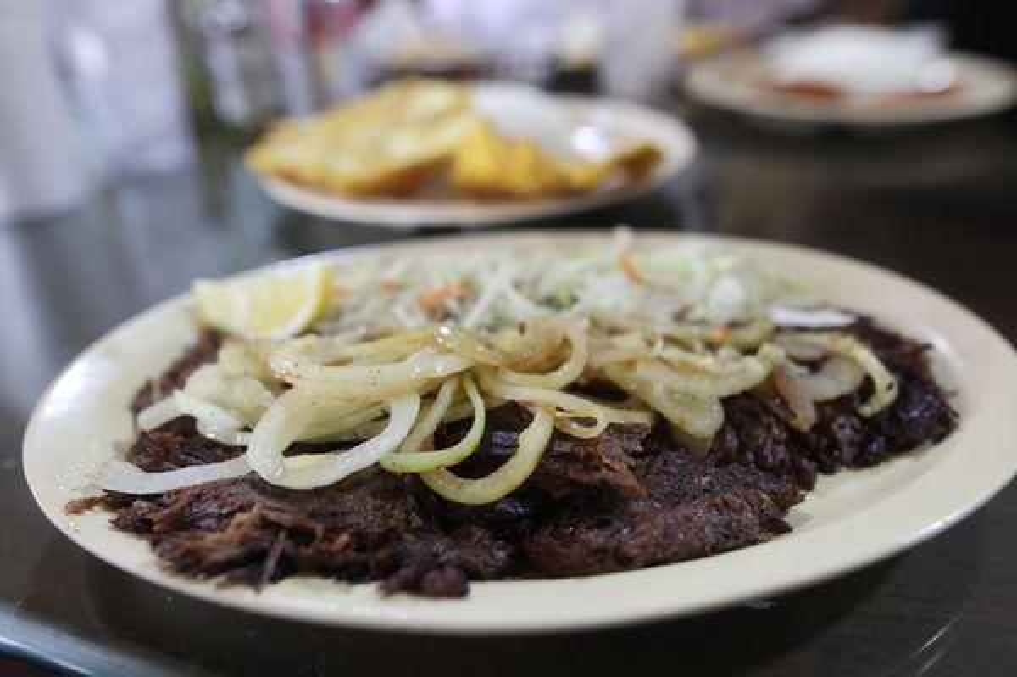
1. how long the lemon wedge in real life
(in cm) Round it. Reply in plain English.
My estimate is 5 cm.
2. Along whichever side is longest, how long is the blurred background plate seen at (512,209), in cm? Round it. Reply in plain English.
My estimate is 21 cm.
3. What depth does the camera see the lemon wedge at, in cm? Round it. Reply in plain English.
About 51 cm from the camera.
4. Which one is deeper in the image, the sliced white onion seen at (378,377) or the blurred background plate seen at (512,209)? Reply in plain English.
The blurred background plate lies farther out.
5. What's the distance between the shredded beef seen at (536,518) and the blurred background plate seen at (512,209), in cm? Round it. Reply in plain English.
28 cm
